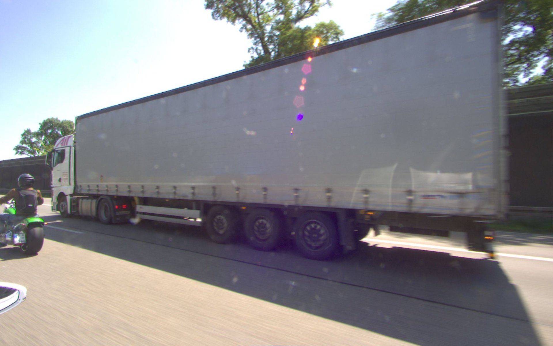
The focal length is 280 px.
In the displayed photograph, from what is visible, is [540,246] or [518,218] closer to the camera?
[518,218]

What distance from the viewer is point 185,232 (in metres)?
8.62

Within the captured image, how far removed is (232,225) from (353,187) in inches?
125

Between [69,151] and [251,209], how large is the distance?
957 centimetres

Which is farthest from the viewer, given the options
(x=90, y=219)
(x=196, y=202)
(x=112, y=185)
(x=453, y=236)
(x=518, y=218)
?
(x=90, y=219)

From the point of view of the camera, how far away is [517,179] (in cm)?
383

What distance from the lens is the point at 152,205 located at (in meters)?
9.44

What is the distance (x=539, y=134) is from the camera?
10170mm

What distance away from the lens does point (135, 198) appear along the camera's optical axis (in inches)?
417

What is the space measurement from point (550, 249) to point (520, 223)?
14.6 ft

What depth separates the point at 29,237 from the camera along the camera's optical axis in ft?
17.8

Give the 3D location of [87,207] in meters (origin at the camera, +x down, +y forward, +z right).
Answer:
(1.09, 10.96, -7.32)

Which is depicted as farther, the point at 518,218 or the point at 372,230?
the point at 372,230

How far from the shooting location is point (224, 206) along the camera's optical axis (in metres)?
7.41

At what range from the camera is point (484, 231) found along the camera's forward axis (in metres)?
4.40

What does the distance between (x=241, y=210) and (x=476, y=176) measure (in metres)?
4.58

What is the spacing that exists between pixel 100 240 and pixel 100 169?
3.83 meters

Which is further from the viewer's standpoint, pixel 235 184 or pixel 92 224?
pixel 92 224

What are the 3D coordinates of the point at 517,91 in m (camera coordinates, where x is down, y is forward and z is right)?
(-1.12, 3.83, 3.26)

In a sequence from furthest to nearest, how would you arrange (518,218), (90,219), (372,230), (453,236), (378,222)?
(90,219), (372,230), (453,236), (378,222), (518,218)

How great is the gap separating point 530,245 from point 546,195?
447 cm

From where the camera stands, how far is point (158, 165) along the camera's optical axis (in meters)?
8.34

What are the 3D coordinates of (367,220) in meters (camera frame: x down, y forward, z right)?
(0.74, 5.15, 1.64)
